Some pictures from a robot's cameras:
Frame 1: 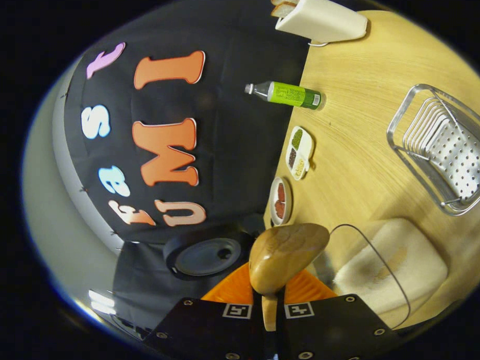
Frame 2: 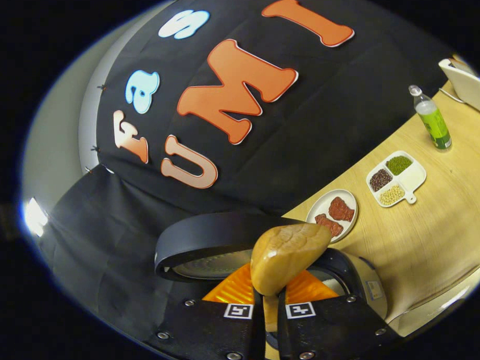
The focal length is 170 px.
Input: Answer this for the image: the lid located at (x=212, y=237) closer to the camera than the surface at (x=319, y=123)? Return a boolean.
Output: true
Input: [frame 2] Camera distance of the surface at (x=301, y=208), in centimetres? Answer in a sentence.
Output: I'd say 69.7 cm.
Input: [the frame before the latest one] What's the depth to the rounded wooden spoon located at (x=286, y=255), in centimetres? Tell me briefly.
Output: 7.5 cm from the camera.
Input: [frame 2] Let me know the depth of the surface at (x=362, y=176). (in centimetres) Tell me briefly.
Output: 45.9 cm from the camera.
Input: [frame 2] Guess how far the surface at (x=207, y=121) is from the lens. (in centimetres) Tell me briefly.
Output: 58.4 cm from the camera.
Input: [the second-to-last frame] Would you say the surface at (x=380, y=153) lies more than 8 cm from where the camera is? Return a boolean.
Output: true
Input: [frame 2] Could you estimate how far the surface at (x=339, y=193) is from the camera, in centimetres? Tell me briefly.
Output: Depth: 49.6 cm.
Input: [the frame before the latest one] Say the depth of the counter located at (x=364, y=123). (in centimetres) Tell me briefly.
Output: Looks like 23.3 cm.
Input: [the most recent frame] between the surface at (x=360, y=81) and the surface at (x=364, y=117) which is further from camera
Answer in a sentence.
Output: The surface at (x=364, y=117) is further.
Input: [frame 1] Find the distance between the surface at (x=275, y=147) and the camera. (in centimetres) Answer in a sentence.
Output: It's about 73.8 cm away.
